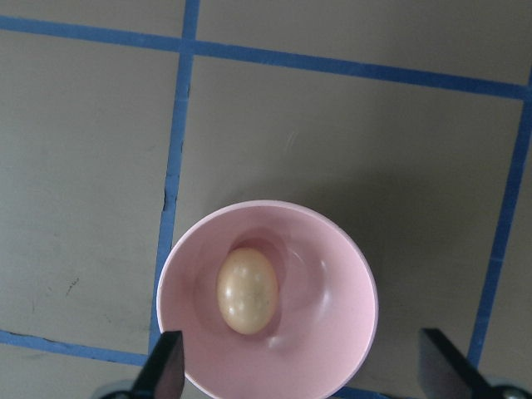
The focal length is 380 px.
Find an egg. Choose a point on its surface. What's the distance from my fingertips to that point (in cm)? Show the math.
Where the fingertips would meet: at (298, 338), depth ≈ 16.0 cm
Egg: at (246, 284), depth ≈ 25.5 cm
Forward = object depth − fingertip depth = 25.5 − 16.0 = 9.5 cm
Right of the fingertips ≈ -2.7 cm
Down from the fingertips ≈ -0.2 cm
Straight-line distance = √(forward² + right² + down²) = √(9.5² + (-2.7)² + (-0.2)²) = 9.9 cm
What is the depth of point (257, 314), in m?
0.255
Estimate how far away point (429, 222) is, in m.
0.277
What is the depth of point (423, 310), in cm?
28.6
